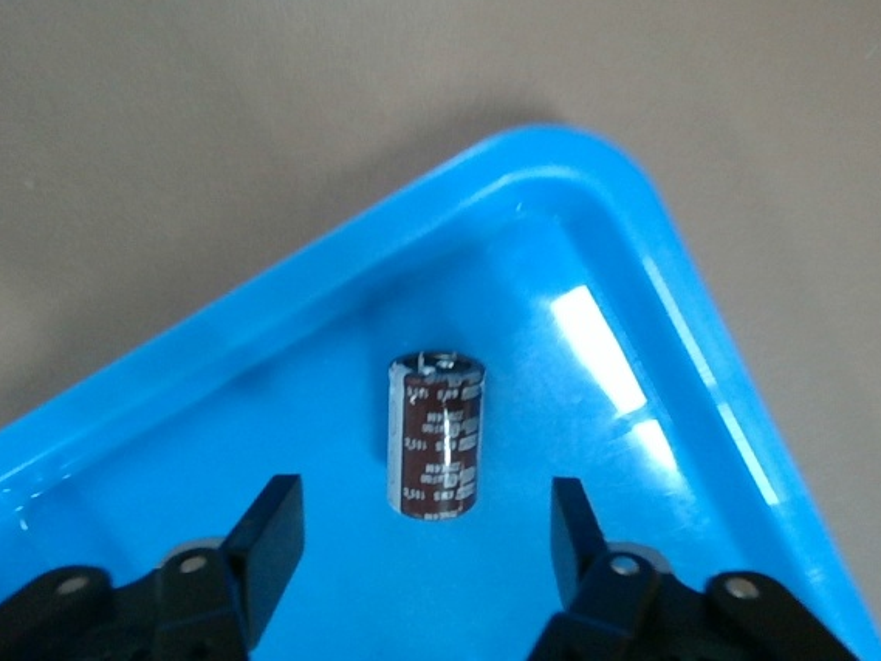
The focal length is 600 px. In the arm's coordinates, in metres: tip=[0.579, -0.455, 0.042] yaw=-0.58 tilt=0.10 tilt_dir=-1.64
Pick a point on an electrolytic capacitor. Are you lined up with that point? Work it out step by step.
Electrolytic capacitor: pixel (438, 432)
Spot straight below the gripper: (426, 488)
Gap right in the image ~ 0.004 m
Gap up in the image ~ 0.018 m
Image right, in the arm's axes = (cos(yaw), sin(yaw)) = (cos(-0.58), sin(-0.58)) = (0.836, -0.548)
Image up, in the arm's axes = (-sin(yaw), cos(yaw)) = (0.548, 0.836)
Move = gap right * image right + gap up * image up = 0.004 * (0.836, -0.548) + 0.018 * (0.548, 0.836) = (0.013, 0.013) m
New position = tip + move = (0.579, -0.455) + (0.013, 0.013) = (0.592, -0.442) m
Distance to move = sqrt(0.013**2 + 0.013**2) = 0.018 m
Lined up (within 0.02 m)? 0.018 < 0.02, so yes
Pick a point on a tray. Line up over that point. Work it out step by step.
Tray: pixel (706, 381)
Spot straight below the gripper: (426, 488)
Gap right in the image ~ 0.083 m
Gap up in the image ~ 0.033 m
Image right, in the arm's axes = (cos(yaw), sin(yaw)) = (cos(-0.58), sin(-0.58)) = (0.836, -0.548)
Image up, in the arm's axes = (-sin(yaw), cos(yaw)) = (0.548, 0.836)
Move = gap right * image right + gap up * image up = 0.083 * (0.836, -0.548) + 0.033 * (0.548, 0.836) = (0.087, -0.018) m
New position = tip + move = (0.579, -0.455) + (0.087, -0.018) = (0.666, -0.473) m
Distance to move = sqrt(0.087**2 + (-0.018)**2) = 0.089 m
Lined up to begin with (within 0.02 m)? 0.089 >= 0.02, so no
